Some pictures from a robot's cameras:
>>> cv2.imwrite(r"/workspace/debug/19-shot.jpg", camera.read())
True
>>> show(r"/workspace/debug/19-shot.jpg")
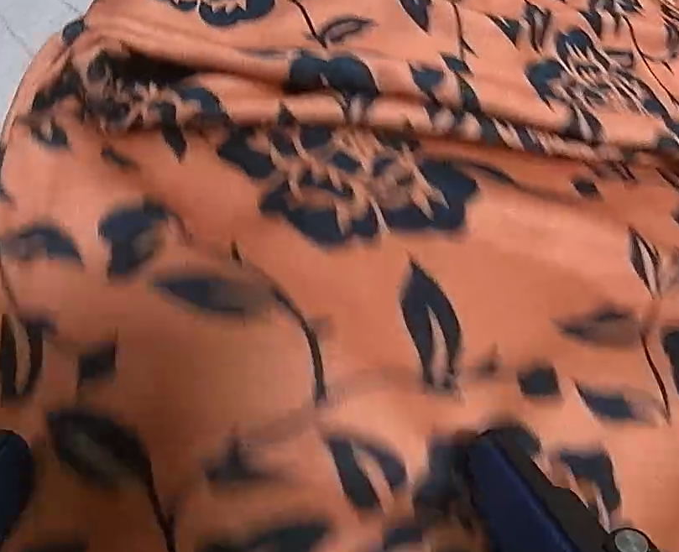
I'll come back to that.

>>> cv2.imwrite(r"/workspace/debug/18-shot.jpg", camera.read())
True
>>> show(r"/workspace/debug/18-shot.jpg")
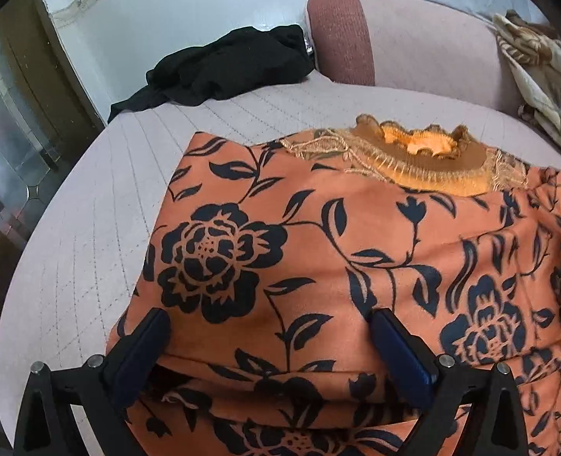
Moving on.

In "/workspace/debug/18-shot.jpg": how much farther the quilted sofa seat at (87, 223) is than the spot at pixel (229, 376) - 5.3 in
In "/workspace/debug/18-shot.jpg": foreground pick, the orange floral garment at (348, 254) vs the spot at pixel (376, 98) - The orange floral garment at (348, 254)
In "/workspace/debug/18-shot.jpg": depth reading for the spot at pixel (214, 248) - 5.0 in
